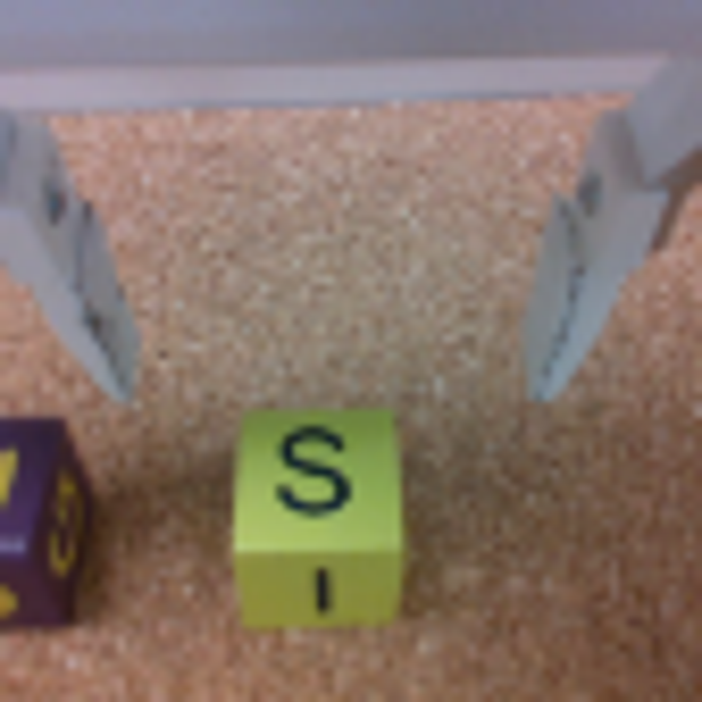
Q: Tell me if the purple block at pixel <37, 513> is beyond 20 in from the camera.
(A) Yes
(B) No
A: (B)
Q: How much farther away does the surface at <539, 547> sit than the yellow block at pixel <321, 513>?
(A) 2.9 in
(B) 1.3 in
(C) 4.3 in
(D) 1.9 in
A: (B)
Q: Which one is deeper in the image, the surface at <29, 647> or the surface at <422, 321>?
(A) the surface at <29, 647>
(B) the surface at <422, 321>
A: (B)
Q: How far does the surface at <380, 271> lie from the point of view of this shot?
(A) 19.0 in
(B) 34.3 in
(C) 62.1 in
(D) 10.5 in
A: (D)
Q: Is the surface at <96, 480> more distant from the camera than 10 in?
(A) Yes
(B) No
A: (B)
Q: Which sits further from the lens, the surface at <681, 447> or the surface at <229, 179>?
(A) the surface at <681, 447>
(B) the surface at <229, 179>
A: (B)
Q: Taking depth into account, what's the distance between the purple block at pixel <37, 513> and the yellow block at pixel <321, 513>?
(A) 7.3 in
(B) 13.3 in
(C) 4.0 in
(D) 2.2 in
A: (D)
